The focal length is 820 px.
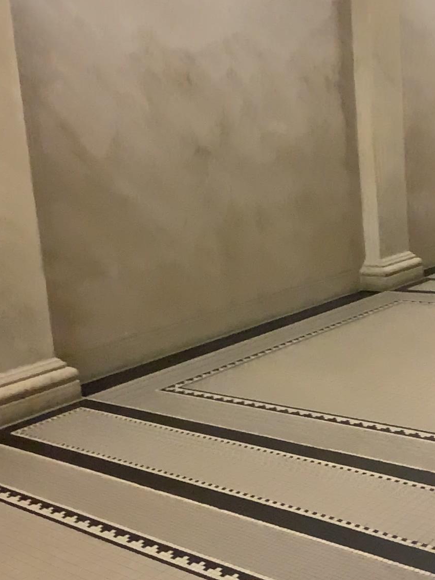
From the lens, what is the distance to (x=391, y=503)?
10.5 ft

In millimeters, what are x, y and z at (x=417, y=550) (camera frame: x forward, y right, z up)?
(2807, 694, -899)

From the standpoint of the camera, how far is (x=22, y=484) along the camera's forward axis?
3.78 metres

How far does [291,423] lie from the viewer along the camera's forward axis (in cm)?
424

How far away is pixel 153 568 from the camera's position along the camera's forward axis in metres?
2.88

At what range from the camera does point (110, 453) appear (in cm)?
406

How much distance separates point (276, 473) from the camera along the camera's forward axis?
363 centimetres

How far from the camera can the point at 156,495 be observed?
11.5ft

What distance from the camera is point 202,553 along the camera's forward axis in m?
2.96

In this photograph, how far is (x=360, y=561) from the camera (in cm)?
279
